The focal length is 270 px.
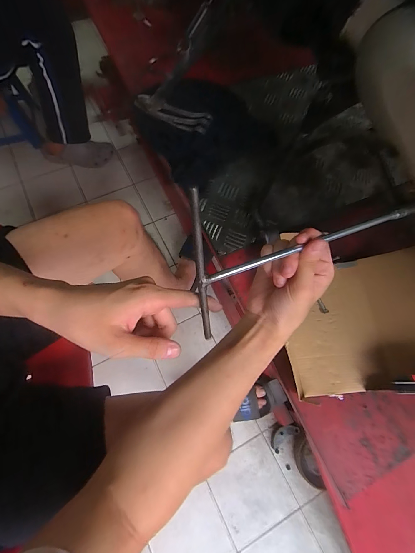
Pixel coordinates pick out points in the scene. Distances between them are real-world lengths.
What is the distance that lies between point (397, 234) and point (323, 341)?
22.3 centimetres

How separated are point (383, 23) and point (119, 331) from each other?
37.3 cm

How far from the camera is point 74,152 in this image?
1002 mm

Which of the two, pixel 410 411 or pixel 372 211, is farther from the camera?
pixel 372 211

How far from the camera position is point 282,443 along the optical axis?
801 mm

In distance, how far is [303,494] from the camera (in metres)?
0.77

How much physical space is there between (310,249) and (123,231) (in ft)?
0.99

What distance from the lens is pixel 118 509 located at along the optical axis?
249mm

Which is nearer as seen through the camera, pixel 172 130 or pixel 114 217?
pixel 114 217

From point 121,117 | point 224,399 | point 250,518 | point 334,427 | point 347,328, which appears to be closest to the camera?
point 224,399

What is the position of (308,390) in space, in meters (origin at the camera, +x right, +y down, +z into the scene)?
(0.148, 0.167, 0.414)

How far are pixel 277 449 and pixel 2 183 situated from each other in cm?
133.8

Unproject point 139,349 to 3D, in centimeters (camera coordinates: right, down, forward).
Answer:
(-5.9, 6.3, 23.6)

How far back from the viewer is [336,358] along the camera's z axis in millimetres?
442

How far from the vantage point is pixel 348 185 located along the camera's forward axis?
22.02 inches

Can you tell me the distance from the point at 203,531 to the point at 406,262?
80.4 centimetres

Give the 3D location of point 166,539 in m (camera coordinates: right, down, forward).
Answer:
(-0.106, 0.663, 0.715)

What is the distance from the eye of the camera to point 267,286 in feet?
1.03

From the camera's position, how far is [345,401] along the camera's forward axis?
16.73 inches

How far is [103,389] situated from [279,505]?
641 millimetres

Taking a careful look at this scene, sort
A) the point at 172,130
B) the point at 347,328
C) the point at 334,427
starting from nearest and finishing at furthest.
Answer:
the point at 334,427
the point at 347,328
the point at 172,130

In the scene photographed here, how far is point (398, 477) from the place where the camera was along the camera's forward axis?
742 mm

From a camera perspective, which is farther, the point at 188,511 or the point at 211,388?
the point at 188,511
